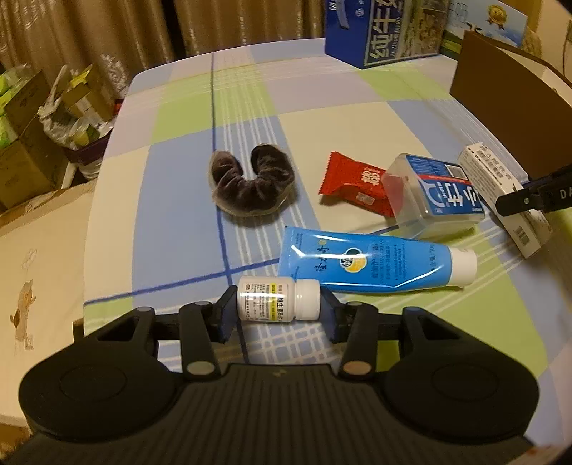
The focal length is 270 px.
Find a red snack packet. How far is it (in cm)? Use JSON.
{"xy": [354, 184], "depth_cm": 18.9}
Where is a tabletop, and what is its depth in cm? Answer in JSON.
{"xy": [322, 97], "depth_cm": 30.1}
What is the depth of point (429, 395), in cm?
4.5
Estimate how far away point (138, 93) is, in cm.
34.8
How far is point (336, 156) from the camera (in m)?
0.212
